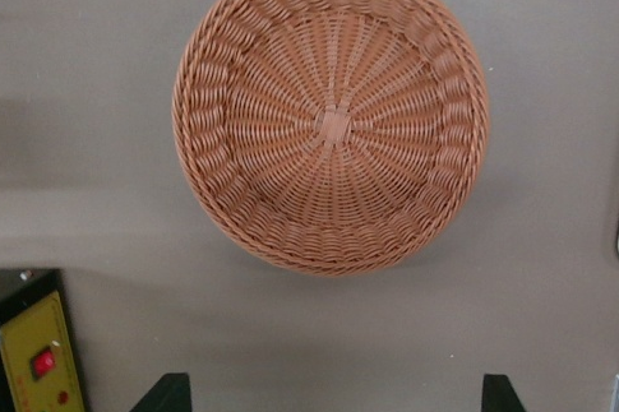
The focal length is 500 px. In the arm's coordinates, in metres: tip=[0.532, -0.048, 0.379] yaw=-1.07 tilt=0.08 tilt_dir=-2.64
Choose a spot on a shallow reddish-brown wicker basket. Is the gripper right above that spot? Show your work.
Shallow reddish-brown wicker basket: at (329, 98)
Where the gripper would land: (363, 186)
Gap right in the image: about -0.032 m
Gap up in the image: about 0.091 m
Image right, in the arm's axes = (cos(yaw), sin(yaw)) = (cos(-1.07), sin(-1.07)) = (0.480, -0.877)
Image up, in the arm's axes = (-sin(yaw), cos(yaw)) = (0.877, 0.480)
Move = gap right * image right + gap up * image up = -0.032 * (0.480, -0.877) + 0.091 * (0.877, 0.480) = (0.064, 0.072) m
Target = tip + move = (0.532, -0.048) + (0.064, 0.072) = (0.596, 0.024) m
Distance to move = sqrt(0.064^2 + 0.072^2) = 0.096 m
Lined up (within 0.02 m)? 0.096 >= 0.02, so no
